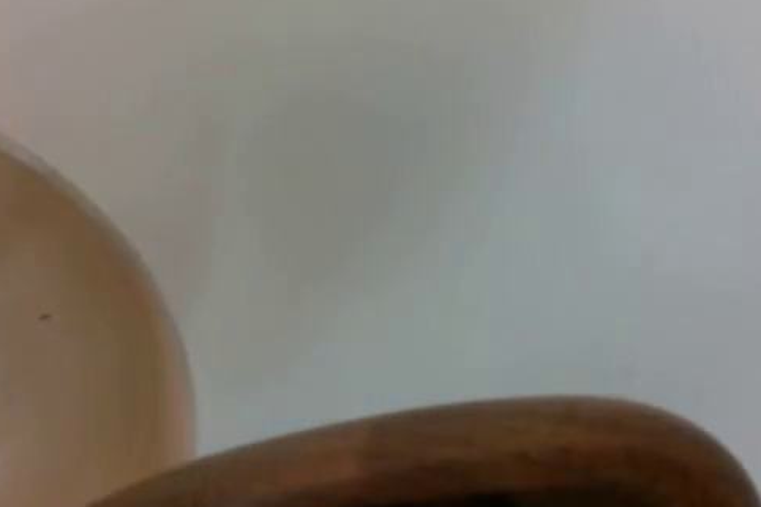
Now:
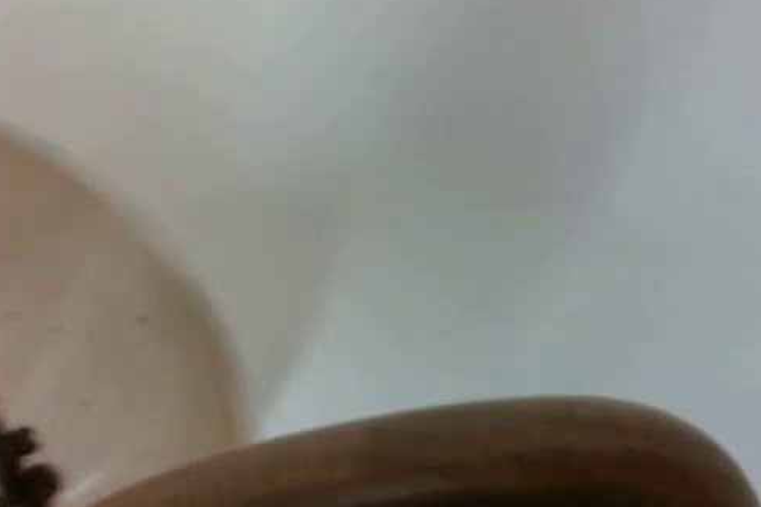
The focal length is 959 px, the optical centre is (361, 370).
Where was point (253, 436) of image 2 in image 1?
[132, 447]
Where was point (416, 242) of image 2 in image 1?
[304, 288]
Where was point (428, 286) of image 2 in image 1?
[310, 328]
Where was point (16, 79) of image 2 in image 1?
out of view
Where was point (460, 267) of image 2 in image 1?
[339, 316]
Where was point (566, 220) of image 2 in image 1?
[429, 289]
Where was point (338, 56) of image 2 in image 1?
[257, 110]
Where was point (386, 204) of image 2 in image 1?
[283, 250]
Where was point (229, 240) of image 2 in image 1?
[134, 260]
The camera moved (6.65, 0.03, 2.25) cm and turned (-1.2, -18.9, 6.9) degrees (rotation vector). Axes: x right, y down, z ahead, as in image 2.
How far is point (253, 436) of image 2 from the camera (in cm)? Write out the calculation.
Match in image 1: (132, 447)
Lens distortion: small
Corrected for the turn = (132, 447) rotated by (1.2, 18.9, -6.9) degrees = (462, 433)
Parallax in x = 462 - 253 = 209 px
Pixels from centre = 462 - 361 = 101 px
Depth = (focal length · move right - pixels from centre · move ahead) / parallax = (959 · 6.65 - 101 · 2.25) / 209 = (6377.35 - 227.25) / 209 = 6150.1 / 209 = 29.4 cm
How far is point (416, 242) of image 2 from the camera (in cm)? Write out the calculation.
Match in image 1: (304, 288)
Lens distortion: small
Corrected for the turn = (304, 288) rotated by (1.2, 18.9, -6.9) degrees = (615, 253)
Parallax in x = 615 - 416 = 199 px
Pixels from centre = 615 - 361 = 254 px
Depth = (focal length · move right - pixels from centre · move ahead) / parallax = (959 · 6.65 - 254 · 2.25) / 199 = (6377.35 - 571.5) / 199 = 5805.85 / 199 = 29.2 cm
